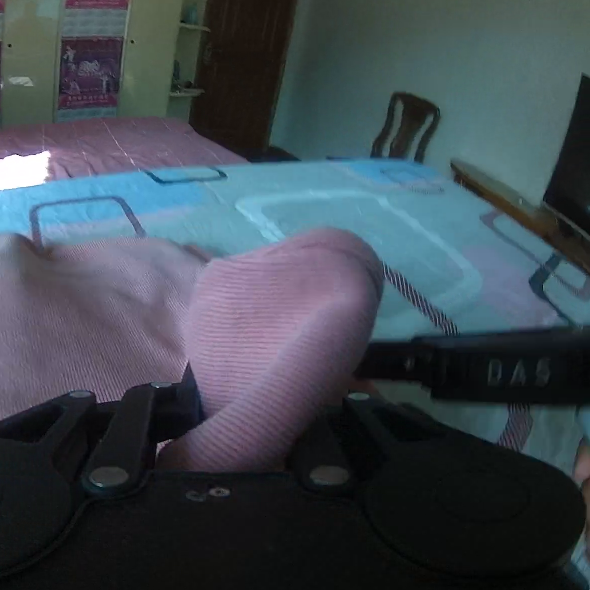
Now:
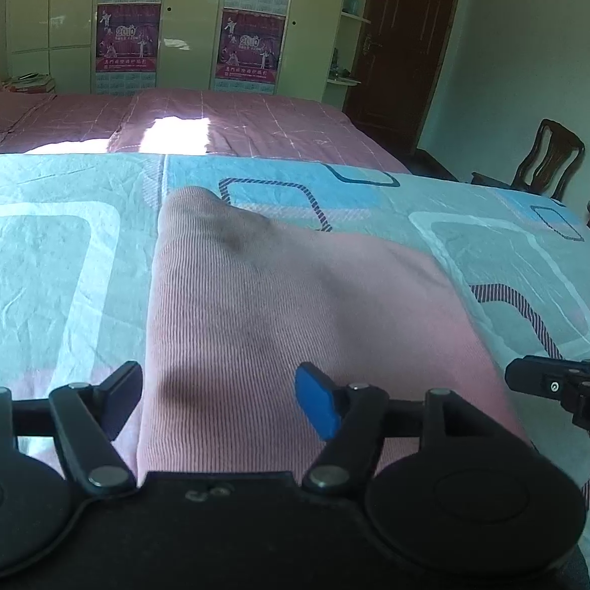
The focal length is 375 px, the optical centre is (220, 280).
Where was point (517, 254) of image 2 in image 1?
[366, 218]
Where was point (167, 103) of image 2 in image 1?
[8, 142]
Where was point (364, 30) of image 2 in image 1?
[204, 39]
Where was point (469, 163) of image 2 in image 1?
[322, 150]
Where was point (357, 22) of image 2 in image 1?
[196, 31]
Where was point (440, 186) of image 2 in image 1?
[274, 169]
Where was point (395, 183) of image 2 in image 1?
[222, 176]
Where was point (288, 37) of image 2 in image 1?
[127, 57]
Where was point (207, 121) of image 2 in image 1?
[47, 154]
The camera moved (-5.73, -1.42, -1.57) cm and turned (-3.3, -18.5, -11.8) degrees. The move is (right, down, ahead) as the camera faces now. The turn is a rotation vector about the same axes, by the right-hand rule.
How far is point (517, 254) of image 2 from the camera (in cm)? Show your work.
Same point in image 1: (366, 218)
Lens distortion: too large to triangulate
Estimated depth ≈ 37.8 cm
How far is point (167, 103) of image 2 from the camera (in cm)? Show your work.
Same point in image 1: (8, 142)
Lens distortion: too large to triangulate
Estimated depth ≈ 138.8 cm
